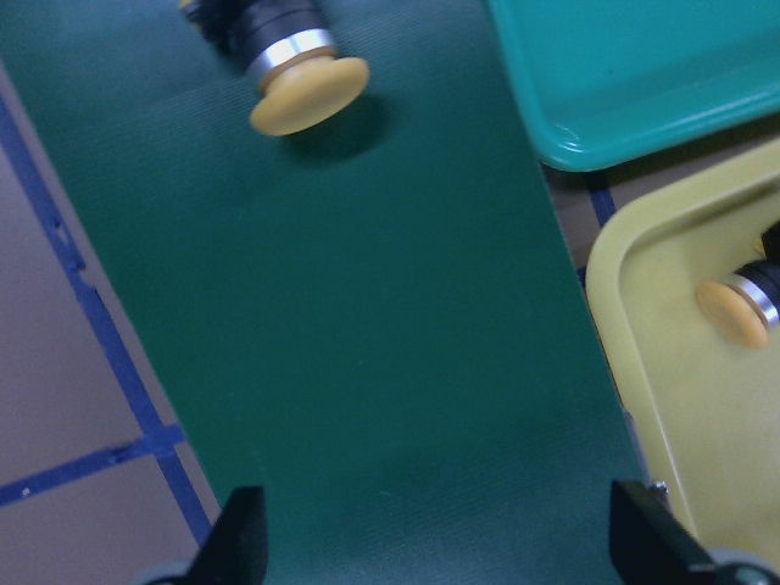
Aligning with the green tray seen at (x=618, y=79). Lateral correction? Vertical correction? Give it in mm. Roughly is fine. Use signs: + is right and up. [86, 143]
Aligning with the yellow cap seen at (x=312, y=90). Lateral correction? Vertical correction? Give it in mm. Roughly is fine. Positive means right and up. [-36, 118]
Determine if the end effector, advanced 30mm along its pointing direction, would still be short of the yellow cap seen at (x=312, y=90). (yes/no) no
